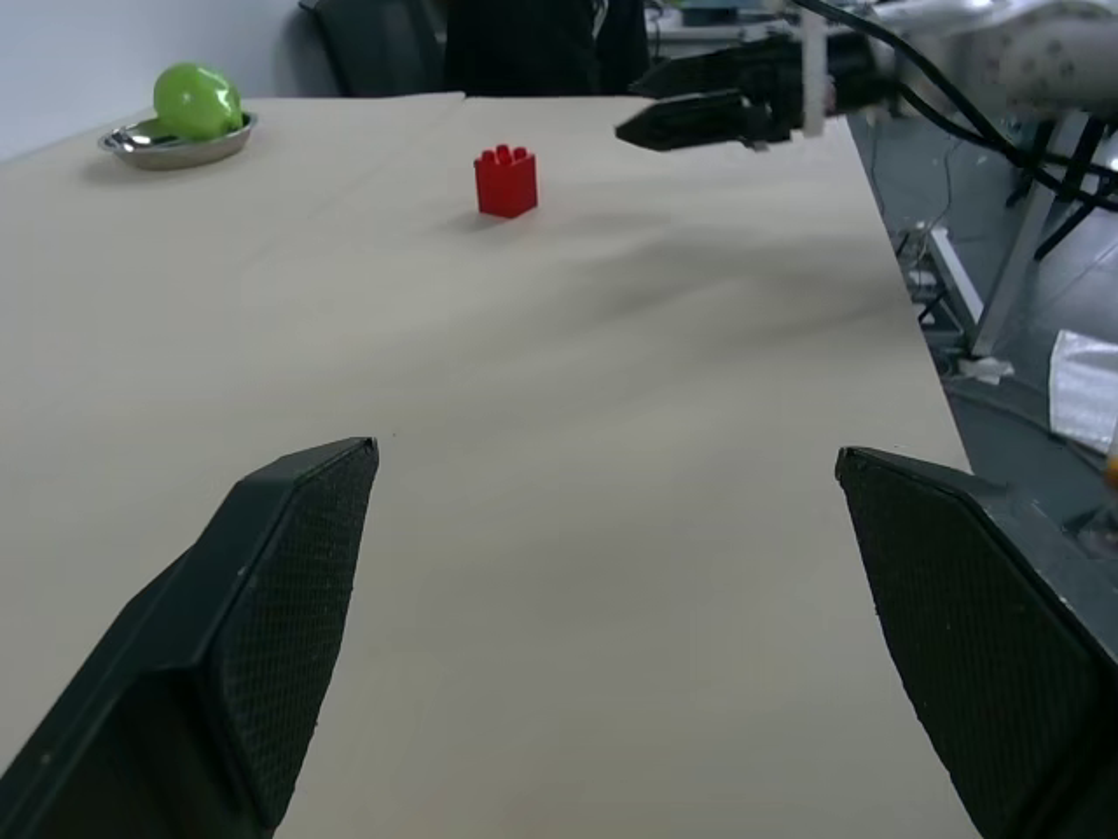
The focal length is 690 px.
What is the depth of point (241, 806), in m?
0.064
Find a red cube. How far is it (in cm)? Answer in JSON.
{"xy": [505, 180], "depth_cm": 46.6}
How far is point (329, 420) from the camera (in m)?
0.301
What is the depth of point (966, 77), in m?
0.353
